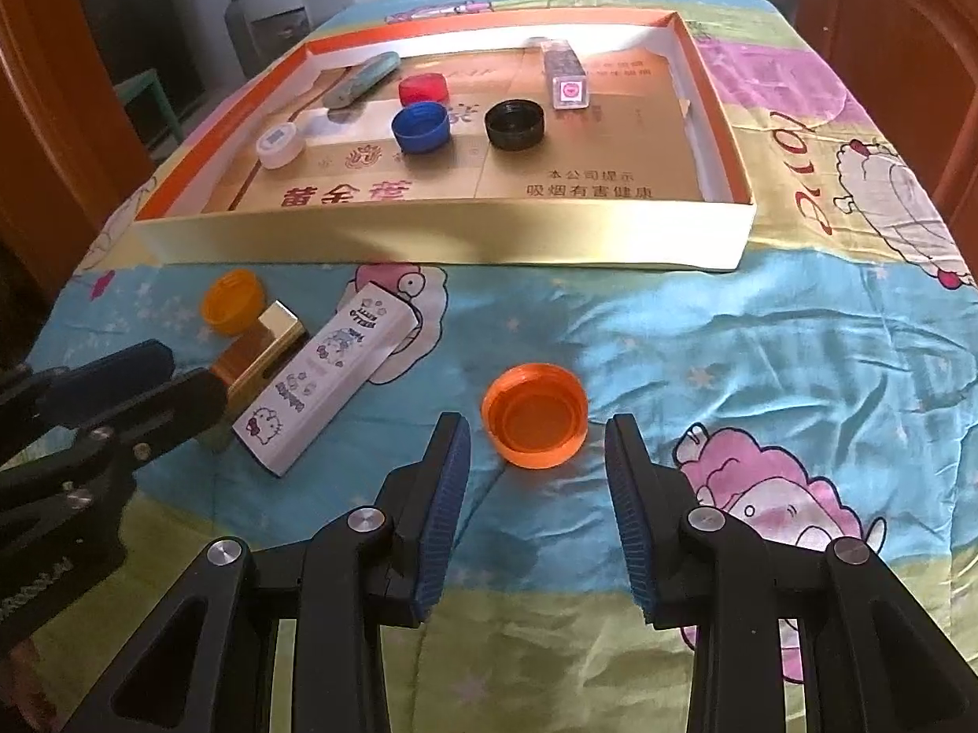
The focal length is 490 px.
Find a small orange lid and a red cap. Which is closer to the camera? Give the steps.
Small orange lid: at (534, 410), depth ≈ 14.1 cm
Red cap: at (425, 87), depth ≈ 26.4 cm
Comparison: 14.1 < 26.4
Closer to the camera: small orange lid
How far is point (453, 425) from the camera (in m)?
0.11
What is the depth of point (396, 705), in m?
0.09
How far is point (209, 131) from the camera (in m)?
0.24
